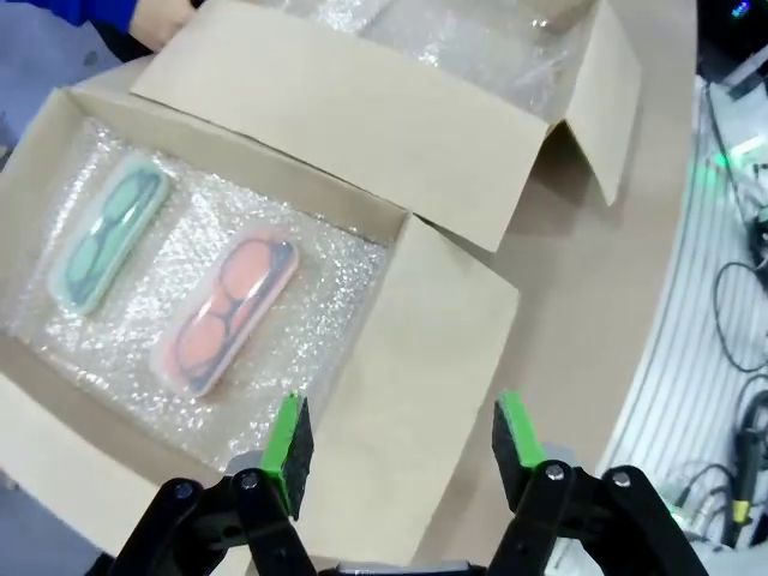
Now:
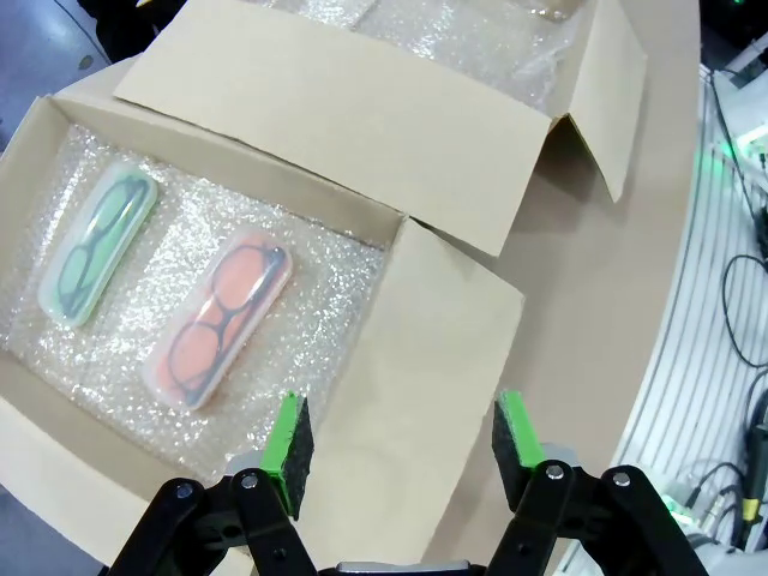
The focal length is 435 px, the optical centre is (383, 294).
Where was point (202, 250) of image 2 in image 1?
[210, 243]
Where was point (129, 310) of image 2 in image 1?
[136, 299]
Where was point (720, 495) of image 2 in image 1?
[710, 495]
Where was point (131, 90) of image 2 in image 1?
[147, 87]
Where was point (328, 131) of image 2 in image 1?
[337, 131]
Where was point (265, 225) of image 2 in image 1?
[273, 220]
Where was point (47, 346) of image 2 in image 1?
[53, 332]
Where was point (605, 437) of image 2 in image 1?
[596, 432]
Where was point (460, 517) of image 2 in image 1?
[455, 507]
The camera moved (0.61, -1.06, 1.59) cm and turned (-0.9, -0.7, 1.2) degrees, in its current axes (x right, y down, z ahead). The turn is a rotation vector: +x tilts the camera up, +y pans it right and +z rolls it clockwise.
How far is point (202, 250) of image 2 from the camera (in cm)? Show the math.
Match in image 1: (210, 243)
Lens distortion: too large to triangulate
Depth ~ 36.6 cm
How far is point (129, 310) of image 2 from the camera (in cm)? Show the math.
Match in image 1: (136, 299)
Lens distortion: too large to triangulate
Depth ~ 35.1 cm
